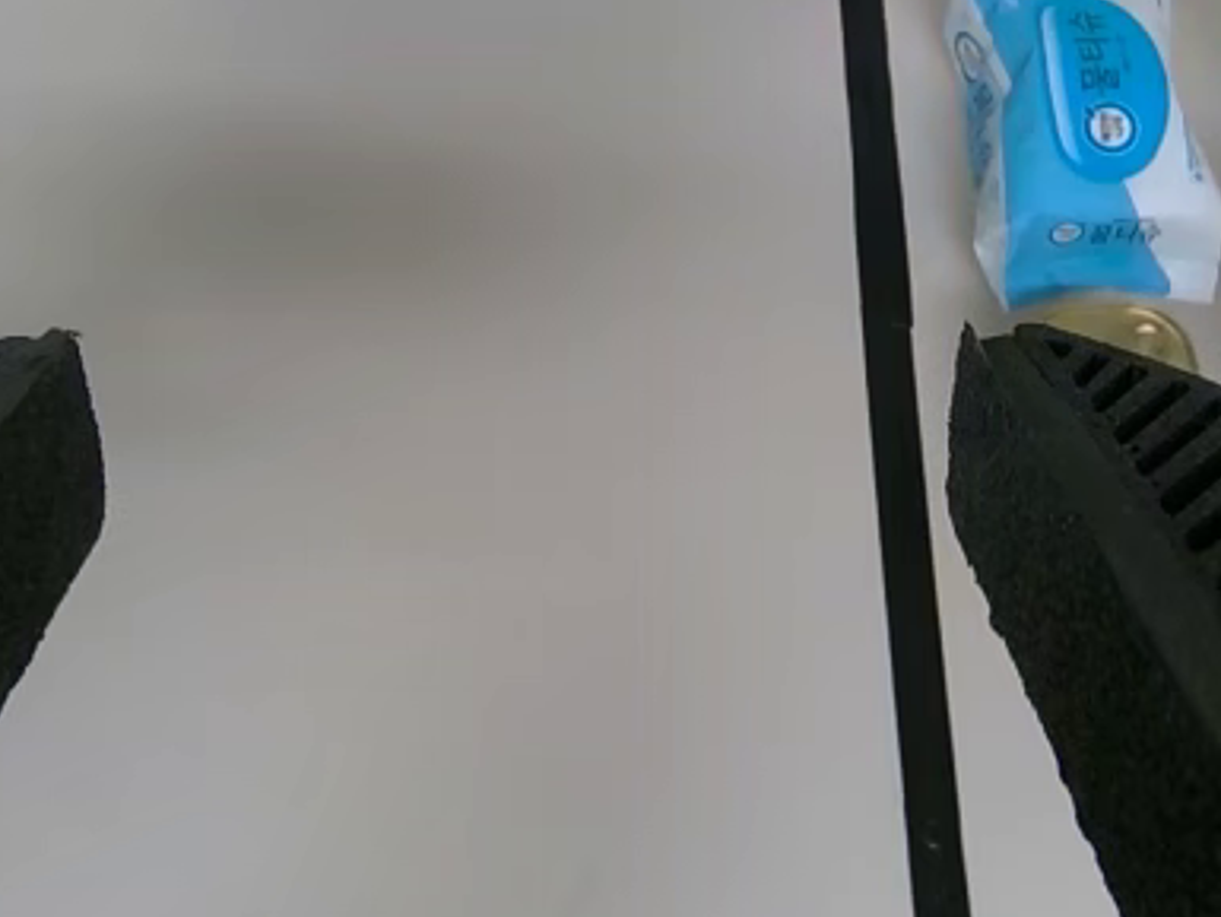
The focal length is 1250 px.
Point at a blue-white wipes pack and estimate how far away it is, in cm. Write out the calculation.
Position in the image: (1095, 182)
Opposite edges: (968, 144), (1181, 114)
Size in pixels = √((1181 − 968)² + (144 − 114)²) = 215 px
Actual size ≈ 7.7 cm
Depth = focal length × actual size / size in pixels = 1250 × 7.7 / 215 = 44.8 cm
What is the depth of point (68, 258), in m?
0.48
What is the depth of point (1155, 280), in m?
0.46
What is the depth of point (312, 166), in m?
0.50
